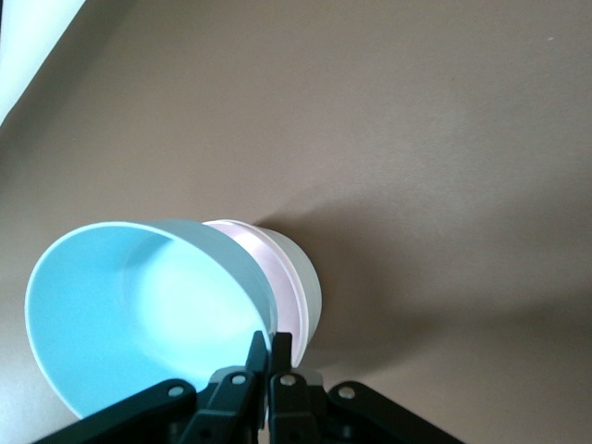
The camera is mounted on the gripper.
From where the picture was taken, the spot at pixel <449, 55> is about 21.5 cm away.
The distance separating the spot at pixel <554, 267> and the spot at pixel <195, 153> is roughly 28.1 cm.
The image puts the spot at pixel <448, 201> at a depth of 22.2 cm.
